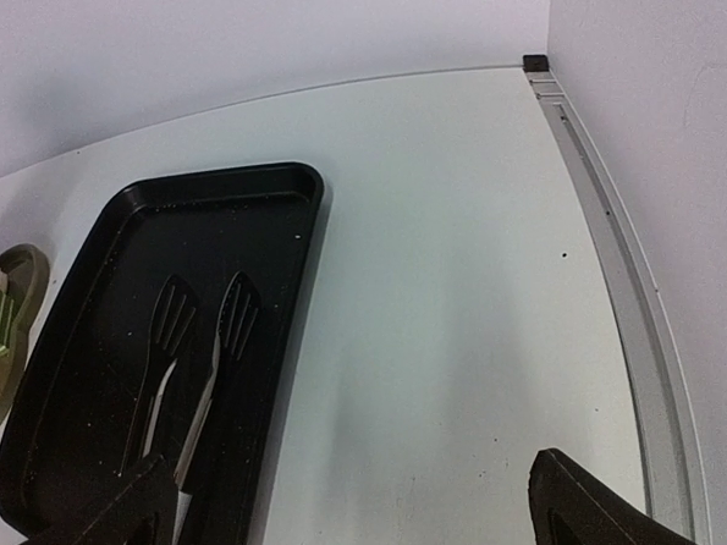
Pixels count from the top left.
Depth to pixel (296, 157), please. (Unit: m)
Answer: Maybe 0.390 m.
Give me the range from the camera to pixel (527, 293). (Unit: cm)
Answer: The depth is 26.4 cm.
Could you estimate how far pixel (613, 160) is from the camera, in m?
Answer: Looks like 0.318 m.
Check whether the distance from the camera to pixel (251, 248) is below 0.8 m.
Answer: Yep
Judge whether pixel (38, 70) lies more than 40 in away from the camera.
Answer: Nope
